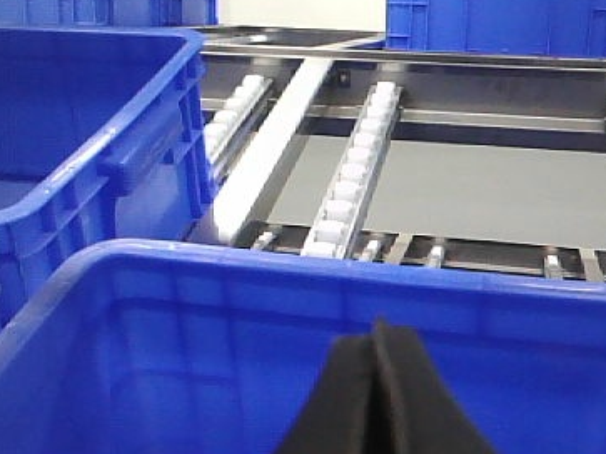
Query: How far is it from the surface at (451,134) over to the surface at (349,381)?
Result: 1.006 meters
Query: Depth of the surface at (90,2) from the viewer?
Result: 1.540 meters
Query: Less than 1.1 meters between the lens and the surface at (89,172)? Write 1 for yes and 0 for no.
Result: 1
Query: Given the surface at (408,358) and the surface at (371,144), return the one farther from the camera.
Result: the surface at (371,144)
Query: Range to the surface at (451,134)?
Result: 1.076 meters
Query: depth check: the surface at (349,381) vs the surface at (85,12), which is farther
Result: the surface at (85,12)
